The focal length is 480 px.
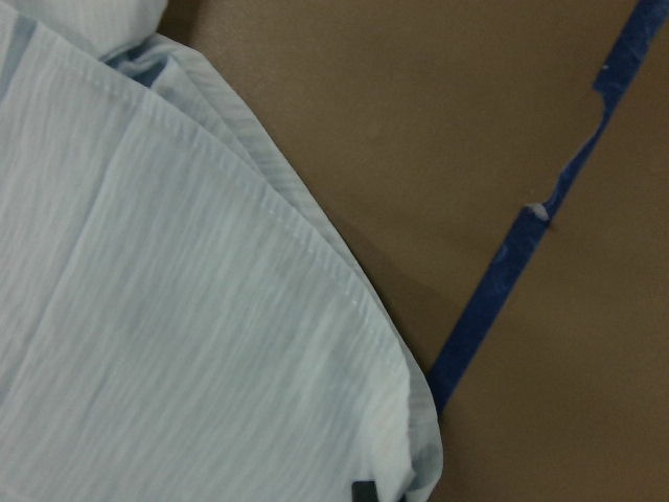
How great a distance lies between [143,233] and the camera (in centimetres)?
17.4

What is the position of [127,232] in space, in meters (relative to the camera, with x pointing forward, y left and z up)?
(0.175, 0.076, 0.006)

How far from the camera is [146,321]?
0.17 m

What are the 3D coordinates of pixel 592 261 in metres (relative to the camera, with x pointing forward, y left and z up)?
(0.154, -0.082, -0.004)

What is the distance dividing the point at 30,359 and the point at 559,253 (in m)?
0.19

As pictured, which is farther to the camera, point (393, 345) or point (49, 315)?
point (49, 315)

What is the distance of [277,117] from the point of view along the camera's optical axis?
6.70 inches

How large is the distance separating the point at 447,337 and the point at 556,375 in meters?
0.04

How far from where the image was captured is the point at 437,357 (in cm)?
16.2

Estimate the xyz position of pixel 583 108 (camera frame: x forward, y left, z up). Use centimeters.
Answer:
(15.4, -7.9, 4.5)

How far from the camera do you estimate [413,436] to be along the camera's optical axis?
0.15 m

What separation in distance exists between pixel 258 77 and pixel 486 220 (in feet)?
0.30

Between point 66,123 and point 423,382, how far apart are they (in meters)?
0.16

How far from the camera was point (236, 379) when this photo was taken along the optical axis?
0.17 m

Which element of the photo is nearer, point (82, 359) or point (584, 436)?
point (584, 436)

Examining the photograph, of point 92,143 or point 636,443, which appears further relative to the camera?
point 92,143

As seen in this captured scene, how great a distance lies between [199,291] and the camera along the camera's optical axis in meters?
0.17

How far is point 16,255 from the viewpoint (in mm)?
182

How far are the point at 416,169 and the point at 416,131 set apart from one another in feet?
0.04

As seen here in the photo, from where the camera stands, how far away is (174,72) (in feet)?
0.57

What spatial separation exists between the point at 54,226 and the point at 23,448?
0.279ft
